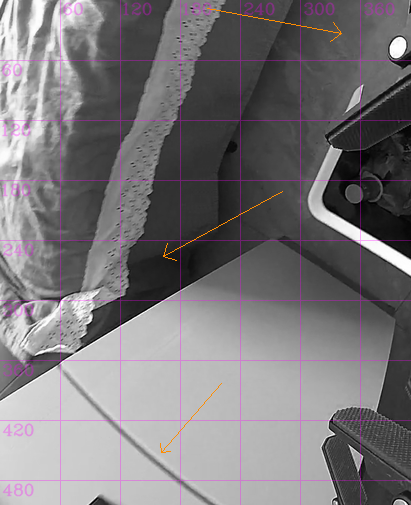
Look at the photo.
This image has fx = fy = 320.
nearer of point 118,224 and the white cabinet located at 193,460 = white cabinet located at 193,460
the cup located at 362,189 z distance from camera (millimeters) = 520
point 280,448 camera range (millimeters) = 274
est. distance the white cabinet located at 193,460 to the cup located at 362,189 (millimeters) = 506
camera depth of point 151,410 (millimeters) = 276
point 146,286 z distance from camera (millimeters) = 706
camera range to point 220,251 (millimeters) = 874
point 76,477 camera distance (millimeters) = 198
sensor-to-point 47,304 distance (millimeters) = 474
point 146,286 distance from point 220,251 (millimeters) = 253
